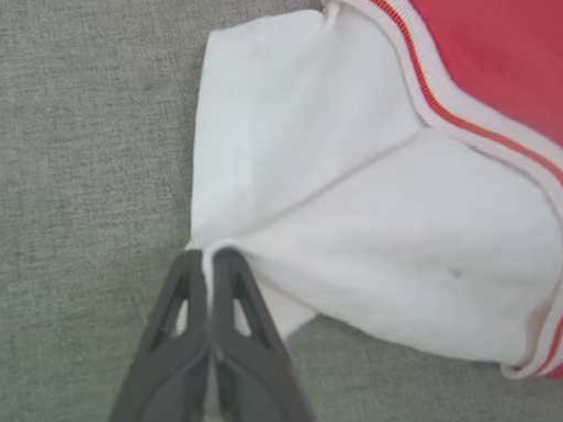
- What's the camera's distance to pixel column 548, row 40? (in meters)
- about 0.187 m
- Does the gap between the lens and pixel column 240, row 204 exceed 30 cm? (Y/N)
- N
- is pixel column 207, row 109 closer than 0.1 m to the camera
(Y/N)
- N
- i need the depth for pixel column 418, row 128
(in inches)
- about 6.1 in
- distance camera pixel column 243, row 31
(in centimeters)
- about 15.8 cm
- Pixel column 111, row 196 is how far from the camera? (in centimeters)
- about 14.3 cm
